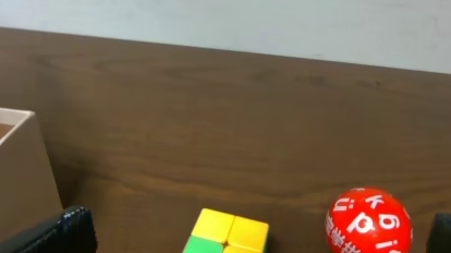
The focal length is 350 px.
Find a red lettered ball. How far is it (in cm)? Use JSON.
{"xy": [369, 231], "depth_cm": 24.1}
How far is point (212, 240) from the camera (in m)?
0.228
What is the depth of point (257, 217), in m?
0.311
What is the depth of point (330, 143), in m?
0.414
